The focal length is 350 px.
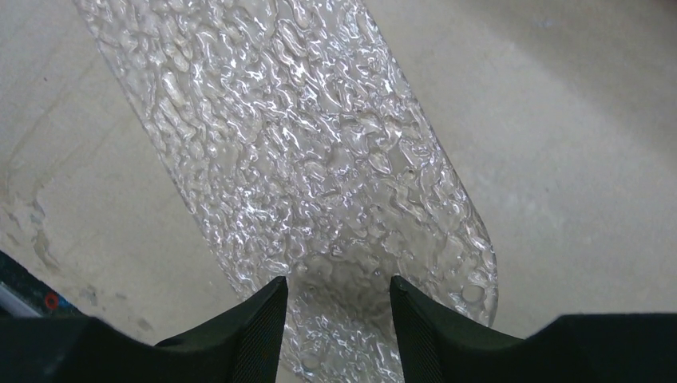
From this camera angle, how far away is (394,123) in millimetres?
147

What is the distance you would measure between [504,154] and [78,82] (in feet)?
0.68

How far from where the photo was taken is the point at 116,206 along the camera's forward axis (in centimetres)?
17.9

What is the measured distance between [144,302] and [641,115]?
24.2cm

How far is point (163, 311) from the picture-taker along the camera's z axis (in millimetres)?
182

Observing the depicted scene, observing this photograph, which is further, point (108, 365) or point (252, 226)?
point (252, 226)

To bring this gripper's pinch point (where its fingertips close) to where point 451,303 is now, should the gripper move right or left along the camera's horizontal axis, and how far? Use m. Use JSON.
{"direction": "right", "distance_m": 0.049}

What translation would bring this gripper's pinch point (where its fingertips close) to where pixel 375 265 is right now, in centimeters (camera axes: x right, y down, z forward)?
(1.6, -0.5, 1.0)

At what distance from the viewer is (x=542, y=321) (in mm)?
146

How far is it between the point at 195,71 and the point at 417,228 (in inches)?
4.90

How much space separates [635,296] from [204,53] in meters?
0.21

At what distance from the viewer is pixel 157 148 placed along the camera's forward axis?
0.556 ft

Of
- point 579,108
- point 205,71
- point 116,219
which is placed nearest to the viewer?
point 579,108

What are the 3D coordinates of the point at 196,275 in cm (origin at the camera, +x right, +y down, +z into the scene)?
(-7.5, 4.1, 17.5)

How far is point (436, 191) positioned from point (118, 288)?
17.4cm

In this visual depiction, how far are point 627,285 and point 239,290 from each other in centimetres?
17.0

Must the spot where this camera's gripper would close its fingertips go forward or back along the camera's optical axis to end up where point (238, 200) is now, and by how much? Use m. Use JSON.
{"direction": "forward", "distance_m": 0.019}

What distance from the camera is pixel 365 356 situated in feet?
0.54

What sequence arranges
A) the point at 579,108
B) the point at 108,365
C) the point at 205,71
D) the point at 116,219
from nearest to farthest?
the point at 108,365 → the point at 579,108 → the point at 205,71 → the point at 116,219

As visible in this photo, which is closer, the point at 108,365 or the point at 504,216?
the point at 108,365

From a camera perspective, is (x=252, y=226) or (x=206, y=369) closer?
(x=206, y=369)

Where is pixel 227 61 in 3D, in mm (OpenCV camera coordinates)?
(-54, -61, 157)

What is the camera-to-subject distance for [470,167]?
144mm

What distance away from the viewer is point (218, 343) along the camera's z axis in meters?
0.07

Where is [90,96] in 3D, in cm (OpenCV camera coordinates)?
(-12.8, -5.0, 17.3)

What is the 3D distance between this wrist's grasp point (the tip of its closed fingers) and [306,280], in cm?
2.4

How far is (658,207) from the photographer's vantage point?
5.21 inches
